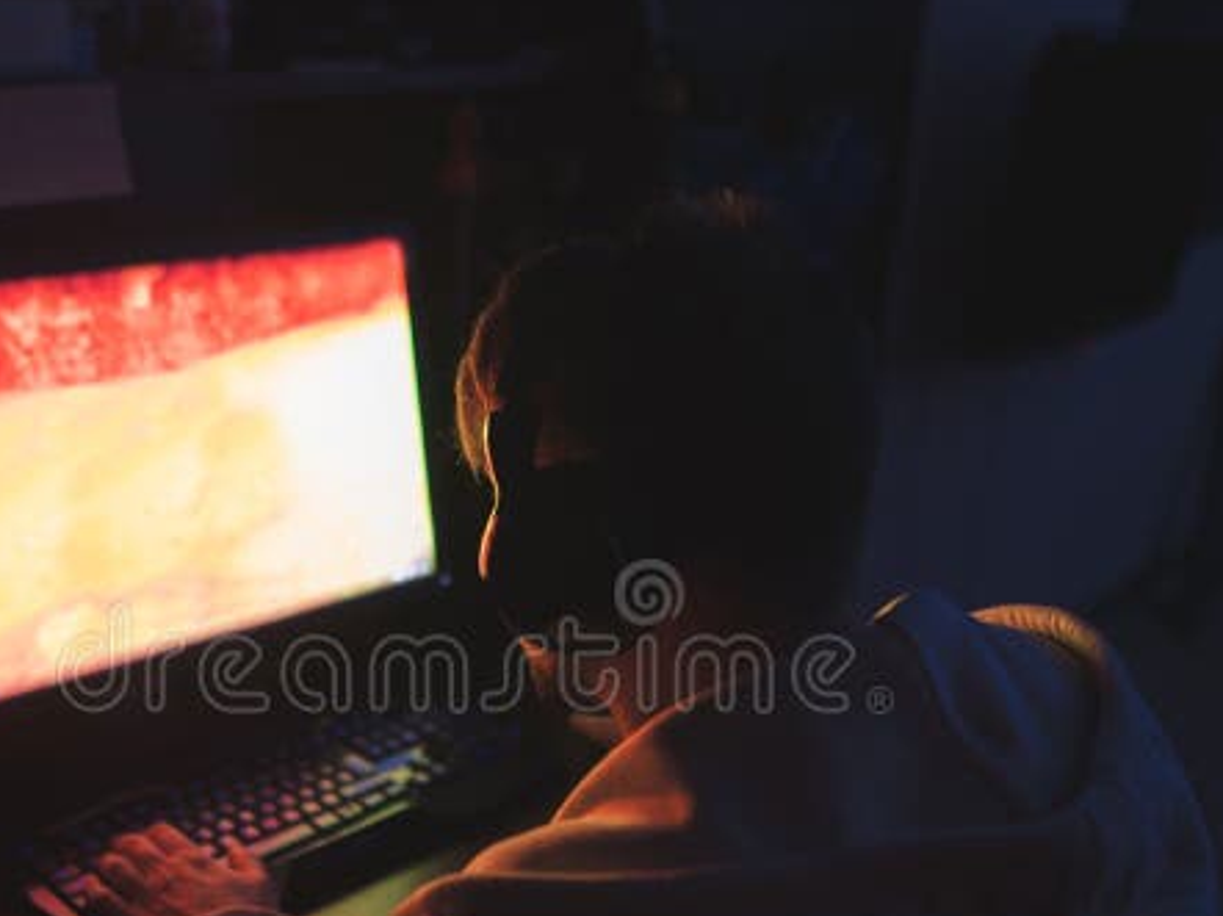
1. What's the camera depth reading for the keyboard at pixel (278, 806) in meters?
1.29
2. need distance the keyboard at pixel (278, 806) to the computer monitor at pixel (112, 463)
I need it in meters.
0.29
3. Camera distance of the computer monitor at pixel (112, 463) in meters?
1.32
